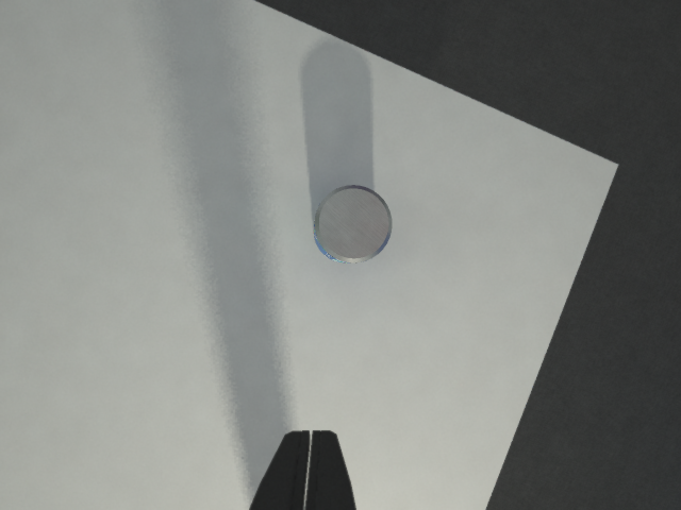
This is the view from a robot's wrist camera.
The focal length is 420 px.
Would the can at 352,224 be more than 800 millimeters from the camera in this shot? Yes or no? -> No
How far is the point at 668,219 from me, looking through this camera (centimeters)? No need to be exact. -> Around 141 centimeters
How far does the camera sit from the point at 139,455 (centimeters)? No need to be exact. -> Around 48 centimeters
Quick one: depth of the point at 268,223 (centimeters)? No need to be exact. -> Around 49 centimeters
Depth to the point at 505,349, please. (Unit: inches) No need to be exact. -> Around 20 inches
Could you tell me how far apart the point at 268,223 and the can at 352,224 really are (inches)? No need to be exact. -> Around 6 inches
